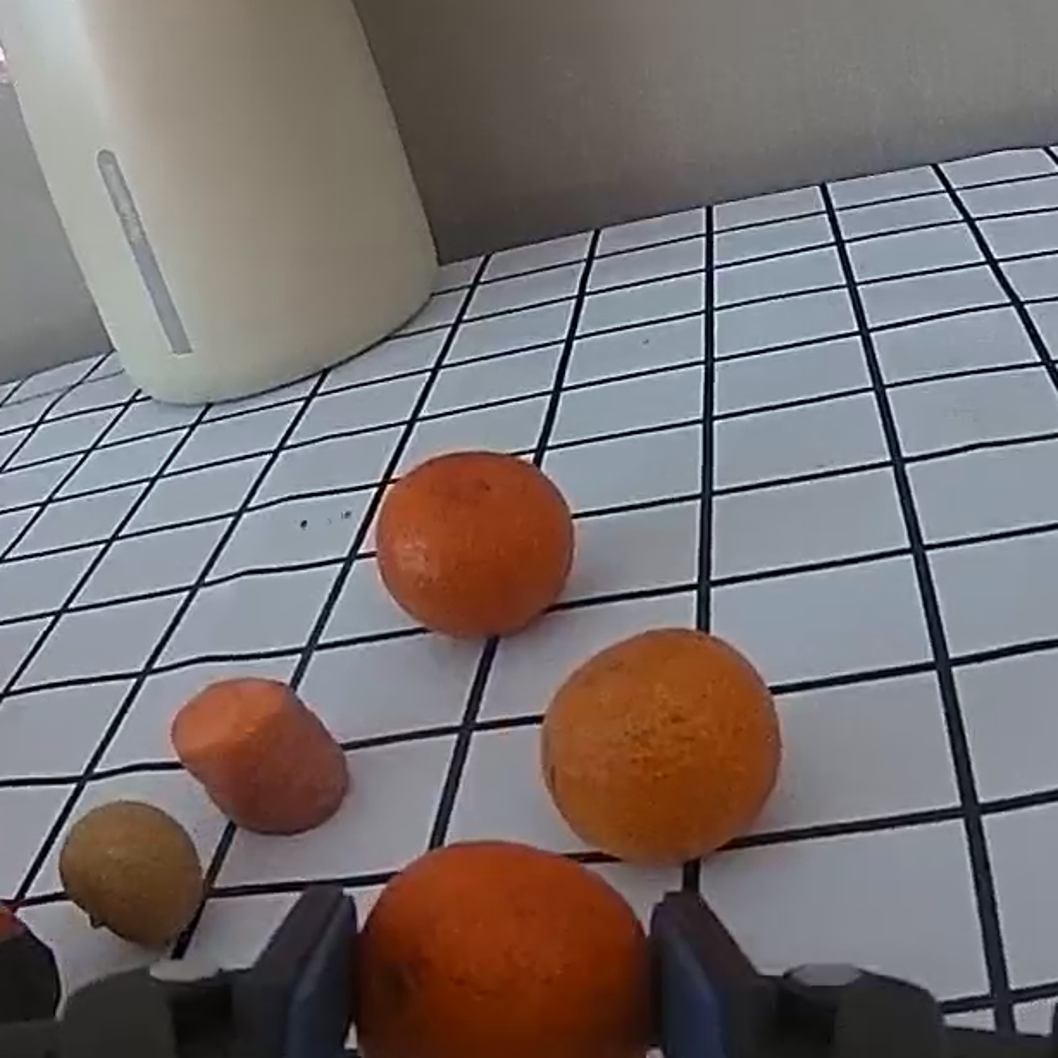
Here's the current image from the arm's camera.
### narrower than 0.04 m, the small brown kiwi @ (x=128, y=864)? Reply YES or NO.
YES

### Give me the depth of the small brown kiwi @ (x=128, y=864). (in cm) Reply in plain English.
The distance between the lens and the small brown kiwi @ (x=128, y=864) is 22.1 cm.

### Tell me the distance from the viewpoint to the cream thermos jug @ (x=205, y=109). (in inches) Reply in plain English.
Measured from the camera, the cream thermos jug @ (x=205, y=109) is 16.0 in away.

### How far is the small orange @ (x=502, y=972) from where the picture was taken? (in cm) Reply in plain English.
The depth of the small orange @ (x=502, y=972) is 12.0 cm.

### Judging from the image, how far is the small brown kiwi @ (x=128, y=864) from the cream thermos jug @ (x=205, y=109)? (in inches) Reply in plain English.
The direct distance between the small brown kiwi @ (x=128, y=864) and the cream thermos jug @ (x=205, y=109) works out to 11.4 in.

